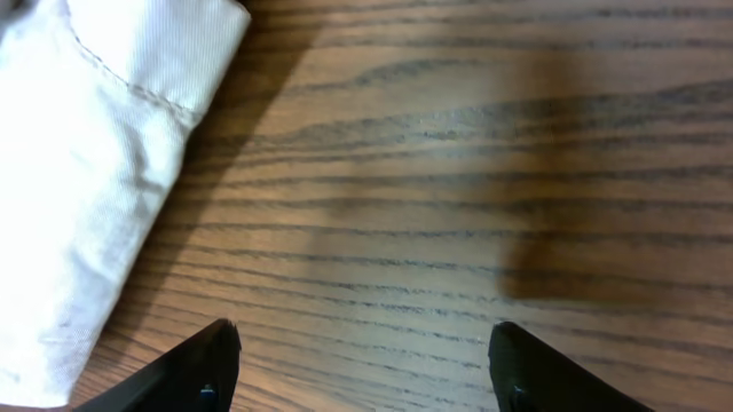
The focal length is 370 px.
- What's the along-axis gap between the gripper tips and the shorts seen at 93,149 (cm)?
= 4.1
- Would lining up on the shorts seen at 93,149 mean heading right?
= nope
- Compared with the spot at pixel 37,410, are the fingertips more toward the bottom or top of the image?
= top
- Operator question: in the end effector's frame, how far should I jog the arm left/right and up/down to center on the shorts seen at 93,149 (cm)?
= left 8.6; up 3.9
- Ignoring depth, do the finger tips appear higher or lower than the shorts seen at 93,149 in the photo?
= lower
